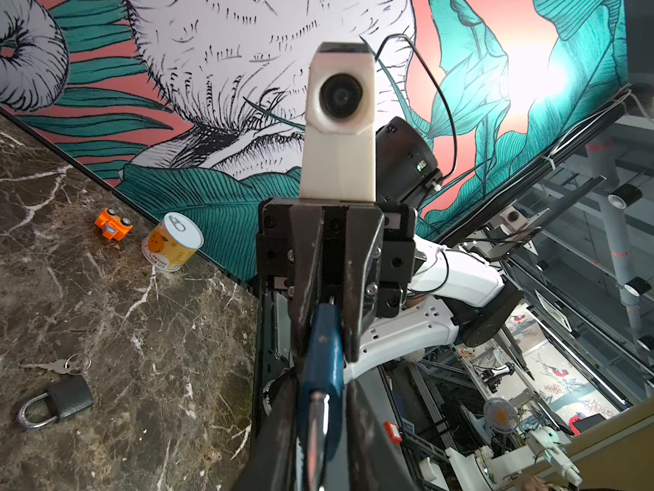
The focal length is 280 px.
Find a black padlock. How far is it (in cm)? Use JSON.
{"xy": [70, 396], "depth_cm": 26.3}
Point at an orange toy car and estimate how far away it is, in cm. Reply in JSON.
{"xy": [113, 226], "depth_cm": 41.4}
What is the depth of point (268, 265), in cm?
18.0
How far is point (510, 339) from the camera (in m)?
0.585
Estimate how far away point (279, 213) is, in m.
0.166
